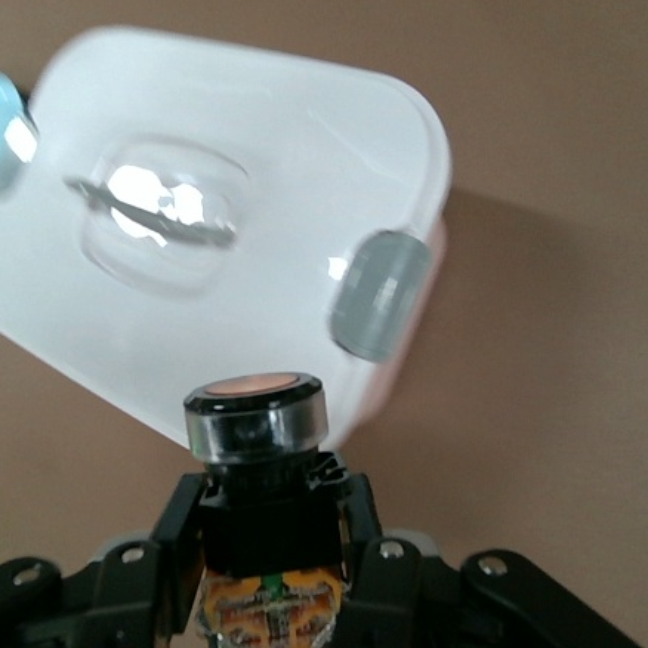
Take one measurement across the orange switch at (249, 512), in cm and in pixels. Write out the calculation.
True size ≈ 3.2 cm
Edges: (199, 515), (339, 507)
Apparent size = √((339 - 199)² + (515 - 507)²) = 140 px
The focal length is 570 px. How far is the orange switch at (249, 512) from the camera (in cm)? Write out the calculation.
Distance from the camera = focal length · true size / apparent size = 570 · 3.2 / 140 = 13.0 cm
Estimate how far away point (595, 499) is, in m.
0.363
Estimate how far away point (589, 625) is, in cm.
9.2
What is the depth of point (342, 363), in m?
0.286
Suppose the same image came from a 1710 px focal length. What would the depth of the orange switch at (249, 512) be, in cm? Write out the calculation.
Distance from the camera = focal length · true size / apparent size = 1710 · 3.2 / 140 = 39.1 cm
